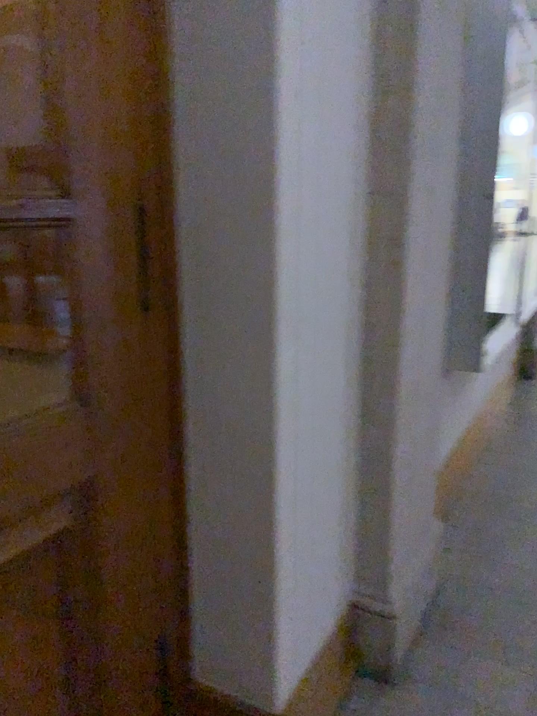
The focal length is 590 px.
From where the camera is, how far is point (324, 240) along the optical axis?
4.49 ft

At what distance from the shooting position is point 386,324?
1.65 meters

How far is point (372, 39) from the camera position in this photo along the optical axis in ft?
4.75

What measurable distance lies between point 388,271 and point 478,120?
1.25 meters

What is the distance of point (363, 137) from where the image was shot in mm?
1507

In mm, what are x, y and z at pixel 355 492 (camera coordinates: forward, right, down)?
(1799, 266, 430)

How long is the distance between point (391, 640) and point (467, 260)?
61.7 inches

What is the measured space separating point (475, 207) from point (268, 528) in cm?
181

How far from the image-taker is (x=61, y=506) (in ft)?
3.63

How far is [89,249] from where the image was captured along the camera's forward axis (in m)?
1.12

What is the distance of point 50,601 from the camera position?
113cm

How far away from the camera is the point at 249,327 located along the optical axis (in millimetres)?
1258

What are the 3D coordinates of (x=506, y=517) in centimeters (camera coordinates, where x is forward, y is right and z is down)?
(281, 113, 79)

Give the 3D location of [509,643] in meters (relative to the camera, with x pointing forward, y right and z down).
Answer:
(2.00, 0.81, 0.98)

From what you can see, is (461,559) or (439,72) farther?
(461,559)

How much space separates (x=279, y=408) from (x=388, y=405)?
0.52 m

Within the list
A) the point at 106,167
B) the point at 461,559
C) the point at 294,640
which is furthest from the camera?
the point at 461,559

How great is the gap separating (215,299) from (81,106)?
0.45 meters

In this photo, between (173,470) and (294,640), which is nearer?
(173,470)

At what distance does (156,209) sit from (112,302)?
0.20 metres

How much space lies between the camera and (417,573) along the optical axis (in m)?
2.29

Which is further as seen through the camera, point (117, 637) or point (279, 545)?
point (279, 545)

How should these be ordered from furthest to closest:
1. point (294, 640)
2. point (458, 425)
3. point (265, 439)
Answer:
point (458, 425) → point (294, 640) → point (265, 439)
